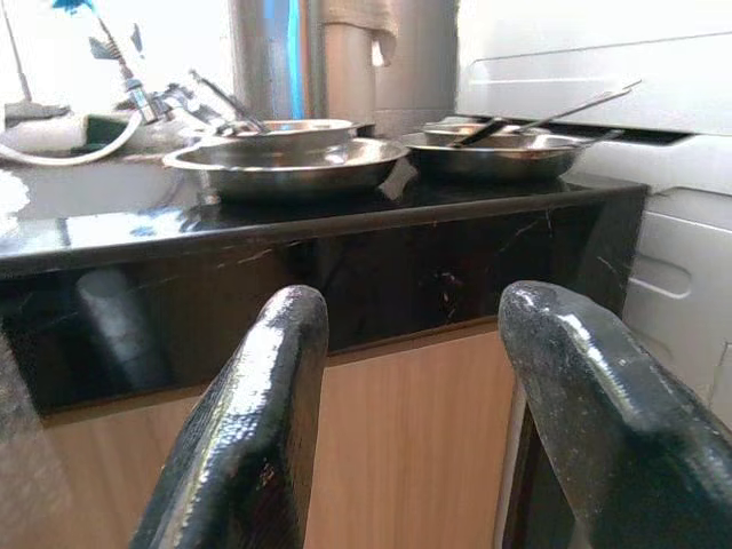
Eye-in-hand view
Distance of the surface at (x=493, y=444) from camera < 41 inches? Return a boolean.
true
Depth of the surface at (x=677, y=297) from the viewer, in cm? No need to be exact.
45 centimetres
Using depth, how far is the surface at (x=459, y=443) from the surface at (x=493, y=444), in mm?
48 millimetres
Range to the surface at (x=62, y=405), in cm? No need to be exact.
29 centimetres
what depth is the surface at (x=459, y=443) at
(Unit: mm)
468 millimetres
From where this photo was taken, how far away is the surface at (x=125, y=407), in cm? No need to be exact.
32 centimetres
